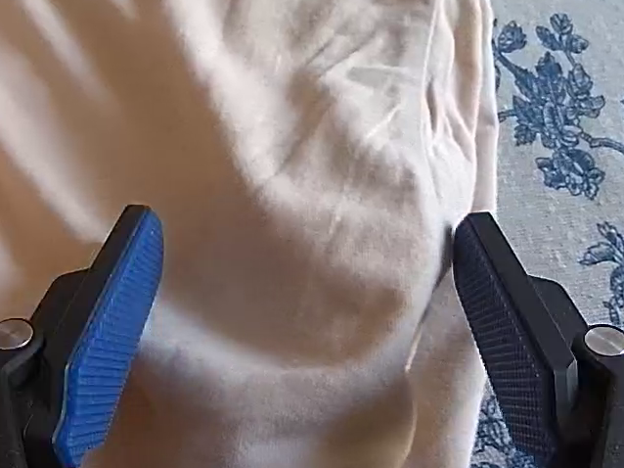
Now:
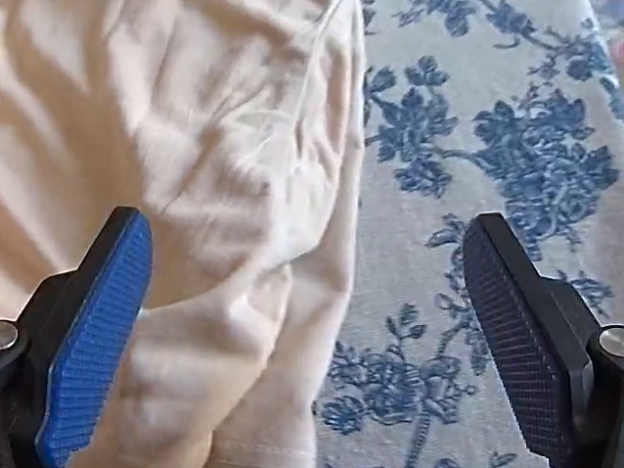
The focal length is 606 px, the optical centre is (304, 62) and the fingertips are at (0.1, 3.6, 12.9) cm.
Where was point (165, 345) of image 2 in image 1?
[279, 395]
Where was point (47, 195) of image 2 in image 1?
[77, 148]
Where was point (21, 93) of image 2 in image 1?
[40, 7]
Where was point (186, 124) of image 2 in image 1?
[273, 72]
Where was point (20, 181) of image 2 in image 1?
[37, 126]
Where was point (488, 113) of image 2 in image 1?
out of view
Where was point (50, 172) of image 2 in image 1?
[82, 117]
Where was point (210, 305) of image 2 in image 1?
[343, 343]
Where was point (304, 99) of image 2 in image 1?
[431, 54]
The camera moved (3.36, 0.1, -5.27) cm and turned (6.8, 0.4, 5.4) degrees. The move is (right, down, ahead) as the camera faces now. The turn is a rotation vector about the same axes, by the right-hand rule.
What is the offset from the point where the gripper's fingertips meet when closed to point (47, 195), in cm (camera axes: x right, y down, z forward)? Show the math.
In image 1: (77, 148)
Lens distortion: too large to triangulate
Depth by eye ~ 19.6 cm
Right of the camera ~ -9.1 cm
Down from the camera ~ 4.7 cm
From the fingertips = (right, down, depth) - fingertips = (-9.1, 4.7, 19.6) - (0.1, 3.6, 12.9) = (-9.2, 1.1, 6.7) cm
If I closed now, would that point be between the fingertips? no
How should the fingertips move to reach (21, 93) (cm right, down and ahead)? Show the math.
In image 1: (40, 7)
Lens distortion: too large to triangulate
Depth by eye ~ 23.8 cm
Right of the camera ~ -12.1 cm
Down from the camera ~ 1.3 cm
From the fingertips = (right, down, depth) - fingertips = (-12.1, 1.3, 23.8) - (0.1, 3.6, 12.9) = (-12.2, -2.3, 10.9) cm
If I closed now, would that point be between the fingertips? no
